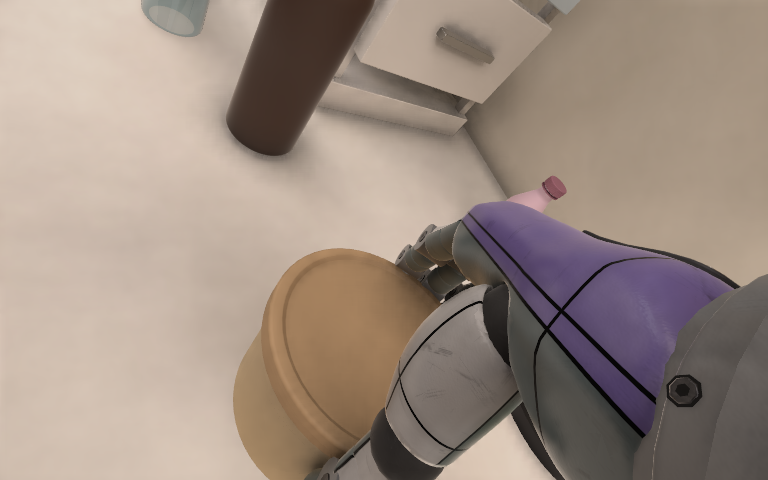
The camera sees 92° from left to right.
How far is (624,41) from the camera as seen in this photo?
0.501 m

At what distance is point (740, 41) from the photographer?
417 millimetres

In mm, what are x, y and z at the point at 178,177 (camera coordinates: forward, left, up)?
(306, 169, 51)

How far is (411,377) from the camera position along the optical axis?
9.3cm

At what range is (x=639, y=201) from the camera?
0.496 meters

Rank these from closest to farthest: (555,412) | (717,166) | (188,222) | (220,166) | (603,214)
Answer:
(555,412) < (188,222) < (220,166) < (717,166) < (603,214)

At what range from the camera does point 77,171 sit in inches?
10.36

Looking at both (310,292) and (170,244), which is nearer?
(310,292)

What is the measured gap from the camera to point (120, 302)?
0.235 meters

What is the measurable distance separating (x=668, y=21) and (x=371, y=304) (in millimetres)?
553

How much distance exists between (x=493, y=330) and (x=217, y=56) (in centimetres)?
45.0

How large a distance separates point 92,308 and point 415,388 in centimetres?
22.8

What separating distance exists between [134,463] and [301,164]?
0.933 ft

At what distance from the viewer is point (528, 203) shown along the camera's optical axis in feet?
1.440

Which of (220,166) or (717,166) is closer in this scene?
(220,166)

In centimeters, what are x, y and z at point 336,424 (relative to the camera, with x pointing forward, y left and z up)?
(12.6, 1.6, -6.2)

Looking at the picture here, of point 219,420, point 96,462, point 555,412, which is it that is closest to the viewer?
point 555,412

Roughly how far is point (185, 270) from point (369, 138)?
0.304 meters

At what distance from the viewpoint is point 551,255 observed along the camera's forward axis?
0.080m

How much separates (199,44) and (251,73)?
0.485 ft

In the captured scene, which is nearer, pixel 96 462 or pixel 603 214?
pixel 96 462

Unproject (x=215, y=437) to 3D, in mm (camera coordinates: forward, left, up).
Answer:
(226, 102, -120)

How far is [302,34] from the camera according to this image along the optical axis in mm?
279
